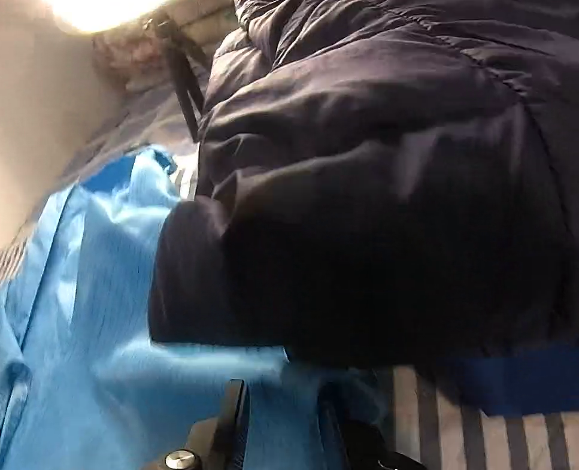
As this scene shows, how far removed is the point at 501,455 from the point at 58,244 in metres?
0.49

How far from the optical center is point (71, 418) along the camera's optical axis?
0.23 m

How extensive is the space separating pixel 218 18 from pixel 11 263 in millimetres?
840

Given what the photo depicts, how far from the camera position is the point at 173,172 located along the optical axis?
1.427ft

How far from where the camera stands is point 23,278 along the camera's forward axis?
0.38 metres

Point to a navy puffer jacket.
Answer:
[451,148]

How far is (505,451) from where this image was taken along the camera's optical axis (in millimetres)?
151

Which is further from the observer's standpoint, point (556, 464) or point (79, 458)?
point (79, 458)

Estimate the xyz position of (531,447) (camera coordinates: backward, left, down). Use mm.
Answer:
(-146, -136, 109)

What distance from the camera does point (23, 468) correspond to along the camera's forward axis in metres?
0.20

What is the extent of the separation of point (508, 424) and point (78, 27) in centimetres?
67.1

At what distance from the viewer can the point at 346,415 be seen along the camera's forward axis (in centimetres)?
9.3

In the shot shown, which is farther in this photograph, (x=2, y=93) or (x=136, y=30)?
(x=136, y=30)

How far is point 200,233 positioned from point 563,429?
21.2cm

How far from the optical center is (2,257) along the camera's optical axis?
0.49 metres

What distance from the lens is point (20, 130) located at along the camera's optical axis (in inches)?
27.83

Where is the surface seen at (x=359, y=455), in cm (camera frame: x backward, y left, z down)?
(-7.5, -1.7, 5.1)
